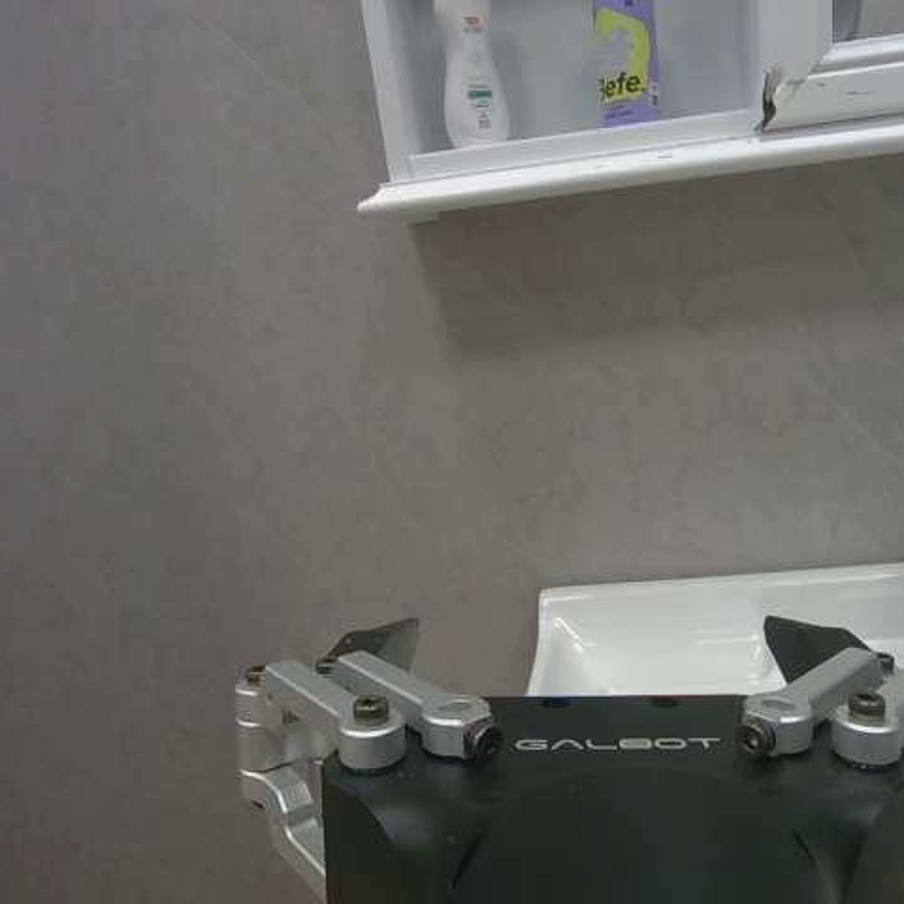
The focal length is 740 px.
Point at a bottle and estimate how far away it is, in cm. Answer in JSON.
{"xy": [473, 108], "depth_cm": 56.0}
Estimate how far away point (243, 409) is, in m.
0.73
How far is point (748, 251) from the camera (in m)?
0.64
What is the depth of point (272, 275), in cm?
69.0
